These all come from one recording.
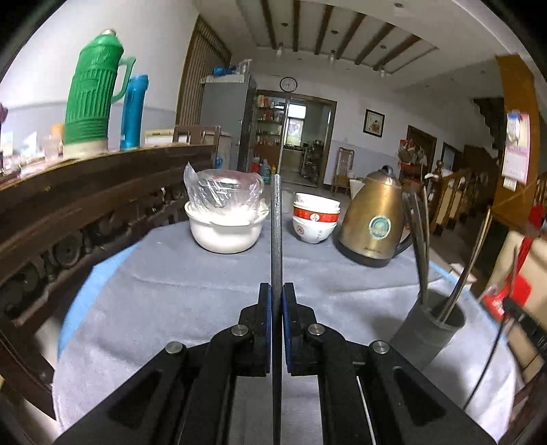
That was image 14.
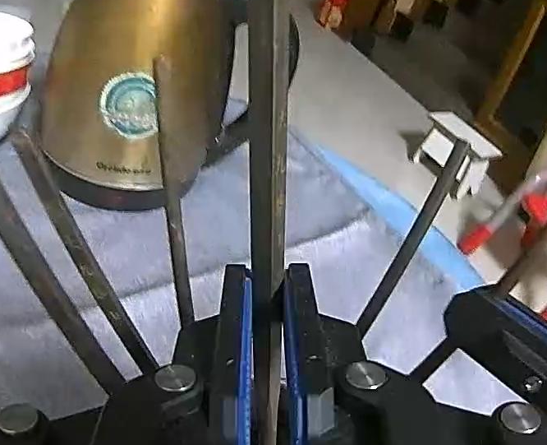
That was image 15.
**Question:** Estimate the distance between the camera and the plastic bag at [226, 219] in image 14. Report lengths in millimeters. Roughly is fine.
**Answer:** 375

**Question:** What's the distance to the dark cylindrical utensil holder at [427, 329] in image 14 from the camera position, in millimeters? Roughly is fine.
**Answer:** 169

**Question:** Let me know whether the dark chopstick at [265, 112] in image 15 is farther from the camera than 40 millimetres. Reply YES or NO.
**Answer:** YES

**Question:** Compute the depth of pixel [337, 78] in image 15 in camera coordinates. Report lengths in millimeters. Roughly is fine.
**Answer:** 2509

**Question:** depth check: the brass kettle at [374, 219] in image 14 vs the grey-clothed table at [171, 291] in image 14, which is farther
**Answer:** brass kettle

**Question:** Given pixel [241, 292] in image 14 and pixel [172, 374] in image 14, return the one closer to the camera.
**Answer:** pixel [172, 374] in image 14

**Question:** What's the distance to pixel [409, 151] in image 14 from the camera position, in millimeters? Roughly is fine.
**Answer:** 3938

